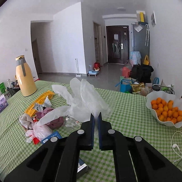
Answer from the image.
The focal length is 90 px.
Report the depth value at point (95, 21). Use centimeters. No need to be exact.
Roughly 271 centimeters

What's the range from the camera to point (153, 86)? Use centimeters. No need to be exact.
Roughly 63 centimeters

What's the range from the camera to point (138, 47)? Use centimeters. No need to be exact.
Roughly 219 centimeters

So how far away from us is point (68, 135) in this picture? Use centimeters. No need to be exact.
Roughly 26 centimeters

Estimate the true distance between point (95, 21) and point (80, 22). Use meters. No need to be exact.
Roughly 1.06 meters

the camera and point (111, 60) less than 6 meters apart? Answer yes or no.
Yes

